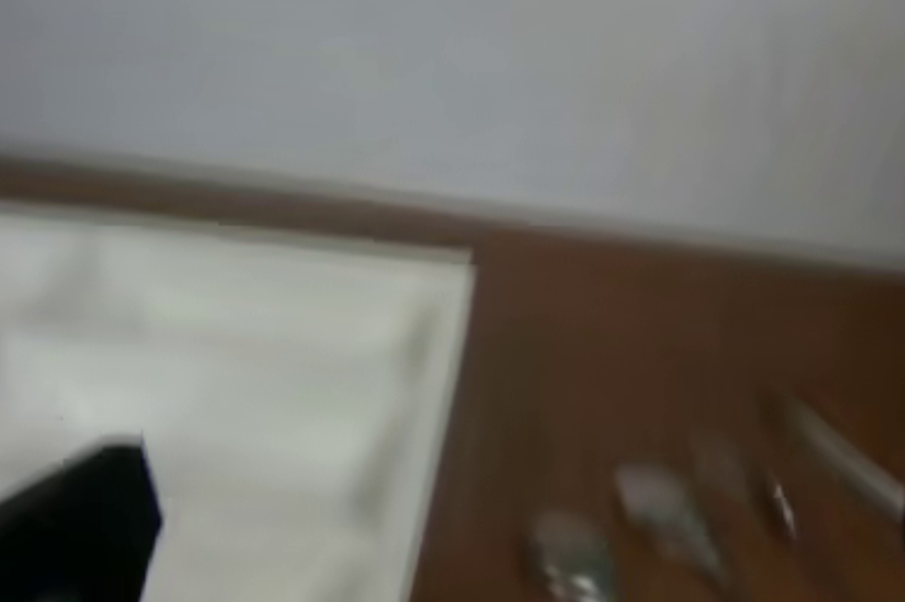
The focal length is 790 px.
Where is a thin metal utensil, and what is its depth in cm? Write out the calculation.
Pixel: (568, 549)
Edges: (551, 592), (610, 553)
Span in the image = √((610 - 551)² + (592 - 553)²) = 71 px
Real span ≈ 3.6 cm
Depth = focal length · real span / span in the image = 790 · 3.6 / 71 = 40.1 cm
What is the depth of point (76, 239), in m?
0.524
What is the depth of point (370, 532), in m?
0.347
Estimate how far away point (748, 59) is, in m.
0.622
